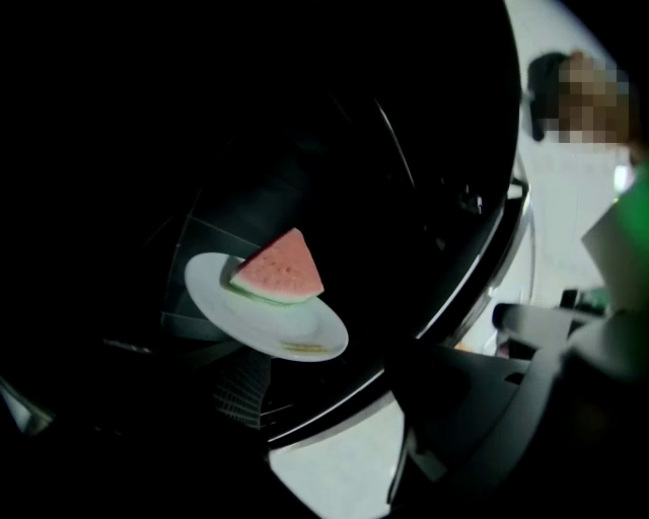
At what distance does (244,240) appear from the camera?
256 mm

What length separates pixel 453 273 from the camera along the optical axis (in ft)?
0.647

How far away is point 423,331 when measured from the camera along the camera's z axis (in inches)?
7.89

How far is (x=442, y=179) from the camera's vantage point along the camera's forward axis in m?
0.199

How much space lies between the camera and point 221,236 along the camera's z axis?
22.8 cm

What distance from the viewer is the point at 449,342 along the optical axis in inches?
7.14

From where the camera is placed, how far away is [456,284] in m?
0.191
